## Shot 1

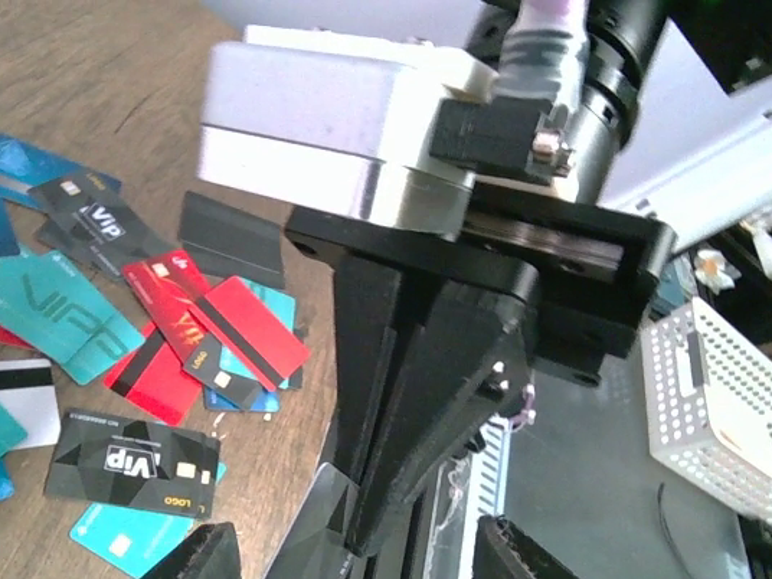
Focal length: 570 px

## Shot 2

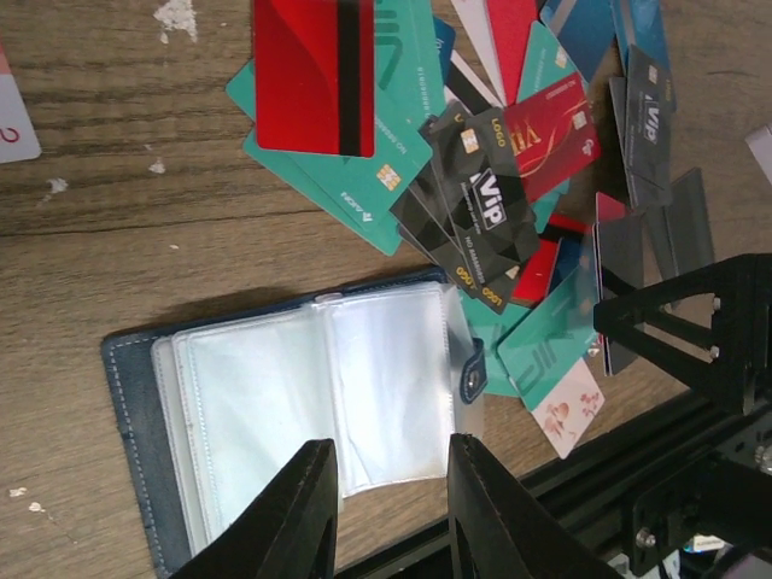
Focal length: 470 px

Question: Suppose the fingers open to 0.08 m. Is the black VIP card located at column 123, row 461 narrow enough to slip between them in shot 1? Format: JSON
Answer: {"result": true}

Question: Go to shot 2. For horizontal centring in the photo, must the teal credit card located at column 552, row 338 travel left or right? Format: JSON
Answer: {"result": "left"}

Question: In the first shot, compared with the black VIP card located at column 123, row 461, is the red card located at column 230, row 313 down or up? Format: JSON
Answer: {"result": "up"}

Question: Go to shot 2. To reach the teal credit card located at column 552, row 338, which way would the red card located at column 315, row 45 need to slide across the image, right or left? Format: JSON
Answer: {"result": "right"}

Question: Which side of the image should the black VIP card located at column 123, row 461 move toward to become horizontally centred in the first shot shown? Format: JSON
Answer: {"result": "right"}

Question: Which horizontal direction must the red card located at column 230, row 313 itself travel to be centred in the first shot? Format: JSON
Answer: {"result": "right"}

